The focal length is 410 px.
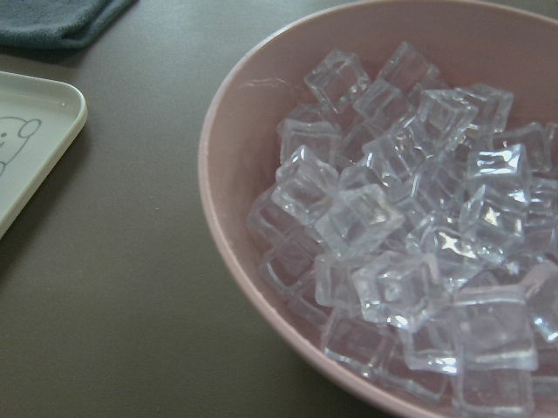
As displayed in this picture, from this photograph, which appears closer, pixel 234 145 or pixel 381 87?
pixel 234 145

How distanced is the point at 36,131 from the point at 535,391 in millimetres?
318

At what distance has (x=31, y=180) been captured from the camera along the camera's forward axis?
9.85 inches

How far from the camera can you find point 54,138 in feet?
0.912

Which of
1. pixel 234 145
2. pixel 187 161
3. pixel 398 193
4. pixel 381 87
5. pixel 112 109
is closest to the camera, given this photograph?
pixel 234 145

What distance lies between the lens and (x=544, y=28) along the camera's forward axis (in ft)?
0.671

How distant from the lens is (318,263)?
0.511 feet

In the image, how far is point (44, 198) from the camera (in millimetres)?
255

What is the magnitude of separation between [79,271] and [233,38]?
8.94 inches

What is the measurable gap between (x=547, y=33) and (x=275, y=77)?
0.465ft

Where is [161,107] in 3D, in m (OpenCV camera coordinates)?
(-0.087, -0.077, 0.299)

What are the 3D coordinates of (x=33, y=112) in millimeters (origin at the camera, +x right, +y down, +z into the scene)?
(-178, -72, 293)

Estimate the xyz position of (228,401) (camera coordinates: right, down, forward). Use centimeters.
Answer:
(-2.4, 8.9, 19.1)

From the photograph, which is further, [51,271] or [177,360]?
[51,271]

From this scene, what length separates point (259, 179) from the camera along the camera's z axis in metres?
0.187

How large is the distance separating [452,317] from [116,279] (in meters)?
0.172

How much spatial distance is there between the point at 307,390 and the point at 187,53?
273mm

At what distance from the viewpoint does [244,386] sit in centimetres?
19.4

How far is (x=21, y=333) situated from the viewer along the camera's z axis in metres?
0.208

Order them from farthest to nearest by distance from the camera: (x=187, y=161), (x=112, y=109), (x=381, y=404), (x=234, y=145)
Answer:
1. (x=112, y=109)
2. (x=187, y=161)
3. (x=234, y=145)
4. (x=381, y=404)

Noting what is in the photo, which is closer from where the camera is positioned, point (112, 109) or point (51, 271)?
point (51, 271)

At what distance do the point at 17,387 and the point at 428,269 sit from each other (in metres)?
0.197

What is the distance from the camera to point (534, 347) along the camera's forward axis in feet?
0.463
